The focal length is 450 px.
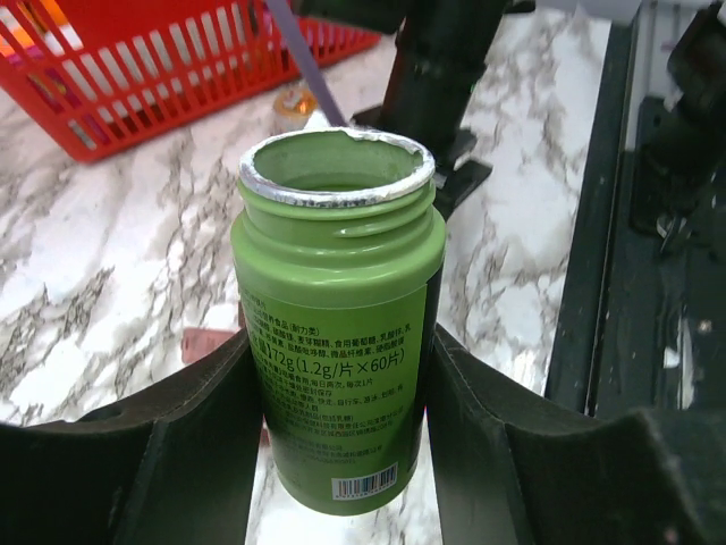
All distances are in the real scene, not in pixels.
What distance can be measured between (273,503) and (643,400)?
0.28 meters

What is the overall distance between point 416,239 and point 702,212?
0.45 m

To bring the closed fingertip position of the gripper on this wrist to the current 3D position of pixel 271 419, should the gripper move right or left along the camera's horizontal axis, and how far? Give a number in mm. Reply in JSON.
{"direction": "left", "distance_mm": 19}

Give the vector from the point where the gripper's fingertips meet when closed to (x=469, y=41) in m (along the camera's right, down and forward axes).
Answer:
(0.067, -0.157, 0.109)

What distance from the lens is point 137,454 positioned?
0.204 ft

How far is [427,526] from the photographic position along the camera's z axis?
0.29m

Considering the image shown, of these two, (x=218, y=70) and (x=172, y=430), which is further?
(x=218, y=70)

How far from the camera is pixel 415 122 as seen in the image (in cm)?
29.0

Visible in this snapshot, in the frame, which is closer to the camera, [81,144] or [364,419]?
[364,419]

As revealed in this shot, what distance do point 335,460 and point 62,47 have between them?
402 millimetres

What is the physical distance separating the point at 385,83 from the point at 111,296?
0.37 meters

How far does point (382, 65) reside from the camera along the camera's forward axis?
1.757 ft

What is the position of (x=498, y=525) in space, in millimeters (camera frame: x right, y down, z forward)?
(21, 39, 69)

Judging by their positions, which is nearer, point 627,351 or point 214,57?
point 627,351

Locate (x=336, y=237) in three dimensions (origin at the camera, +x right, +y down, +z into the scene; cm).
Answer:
(-0.5, -0.7, 8.1)

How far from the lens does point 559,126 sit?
0.48 meters

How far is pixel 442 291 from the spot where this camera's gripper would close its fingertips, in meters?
0.24

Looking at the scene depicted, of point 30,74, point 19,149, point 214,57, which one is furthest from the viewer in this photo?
point 19,149

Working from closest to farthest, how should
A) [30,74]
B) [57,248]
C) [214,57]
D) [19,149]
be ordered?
[30,74] → [57,248] → [214,57] → [19,149]

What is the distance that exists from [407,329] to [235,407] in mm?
46

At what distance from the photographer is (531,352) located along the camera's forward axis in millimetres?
352

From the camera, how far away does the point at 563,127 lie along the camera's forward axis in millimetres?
482

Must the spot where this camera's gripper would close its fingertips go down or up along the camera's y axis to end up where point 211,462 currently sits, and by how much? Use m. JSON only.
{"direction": "down", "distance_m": 0.019}

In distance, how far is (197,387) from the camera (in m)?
0.09

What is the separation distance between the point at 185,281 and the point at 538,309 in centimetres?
30.2

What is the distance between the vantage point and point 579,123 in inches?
19.12

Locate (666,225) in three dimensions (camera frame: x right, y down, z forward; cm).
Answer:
(27.8, -4.9, 40.7)
